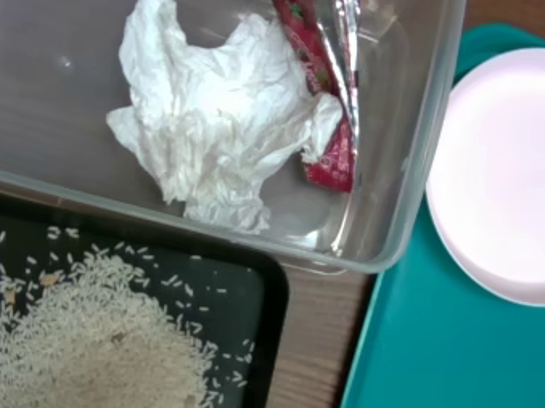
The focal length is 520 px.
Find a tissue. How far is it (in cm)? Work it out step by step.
Location: (222, 118)
Edge pixels: (130, 94), (326, 143)
Apparent span = sqrt((326 - 130)**2 + (143 - 94)**2) = 202 px
True span ~ 12.5 cm
Depth = focal length * true span / apparent span = 520 * 12.5 / 202 = 32.2 cm
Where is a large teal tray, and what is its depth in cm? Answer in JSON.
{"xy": [470, 359], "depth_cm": 39.1}
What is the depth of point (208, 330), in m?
0.356
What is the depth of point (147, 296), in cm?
34.9
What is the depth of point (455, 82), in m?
0.384
